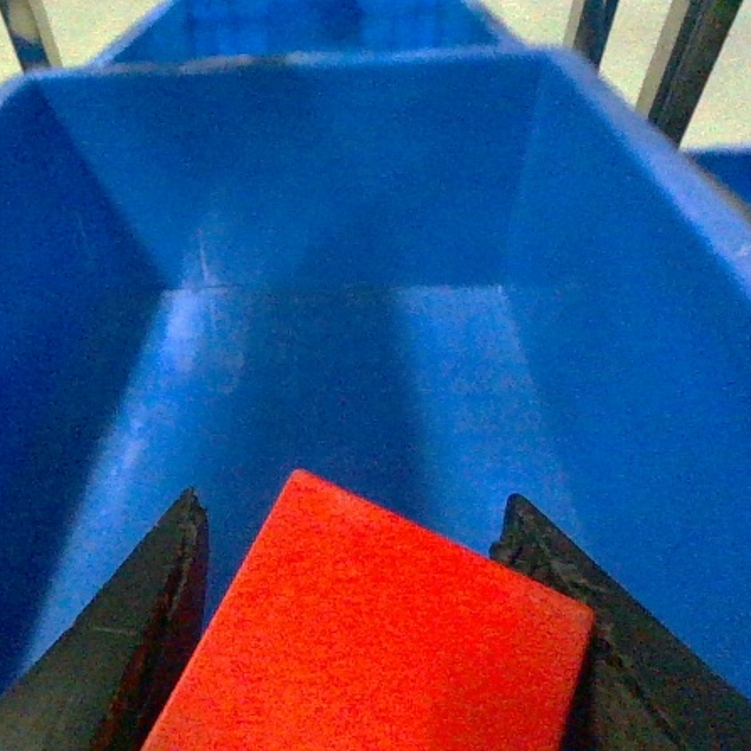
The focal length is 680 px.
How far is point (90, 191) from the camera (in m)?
0.468
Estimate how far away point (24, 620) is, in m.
0.320
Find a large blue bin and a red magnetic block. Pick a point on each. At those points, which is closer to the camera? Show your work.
Large blue bin: at (389, 14), depth ≈ 76.2 cm
Red magnetic block: at (362, 633), depth ≈ 6.7 cm
Depths: 6.7 < 76.2
Answer: red magnetic block
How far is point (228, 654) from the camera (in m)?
0.066
